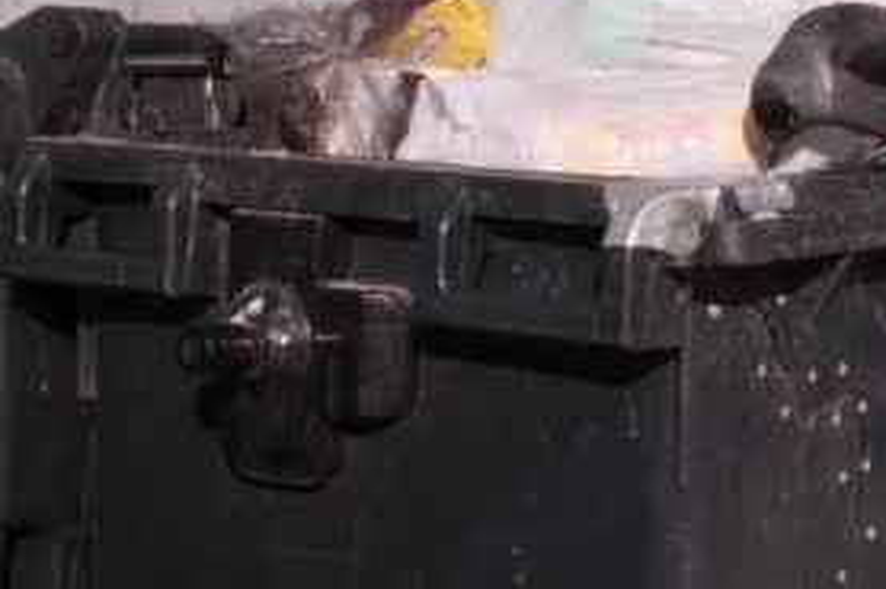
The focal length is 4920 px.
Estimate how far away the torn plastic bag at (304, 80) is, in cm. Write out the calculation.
Endpoints: (228, 78), (416, 78)
Actual size ≈ 23.4 cm
Apparent size = 416 − 228 = 188 px
Distance = focal length × actual size ÷ apparent size = 4920 × 23.4 ÷ 188 = 612.4 cm
